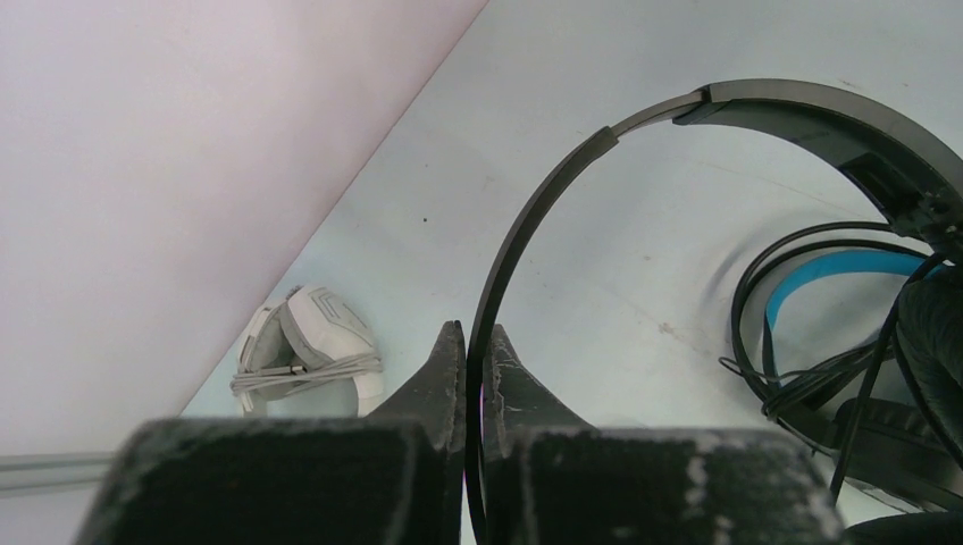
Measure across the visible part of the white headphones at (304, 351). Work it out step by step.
Real size ~ 14.6 cm
Endpoints: (241, 351), (376, 351)
Size in pixels = 376 - 241 = 135 px
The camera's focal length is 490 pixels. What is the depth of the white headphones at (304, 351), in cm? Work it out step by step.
Distance = focal length * real size / size in pixels = 490 * 14.6 / 135 = 53.0 cm
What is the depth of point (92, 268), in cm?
49.3
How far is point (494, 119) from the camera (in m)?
0.595
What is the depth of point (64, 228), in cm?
45.7
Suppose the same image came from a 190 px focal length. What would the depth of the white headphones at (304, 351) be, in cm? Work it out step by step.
Distance = focal length * real size / size in pixels = 190 * 14.6 / 135 = 20.5 cm
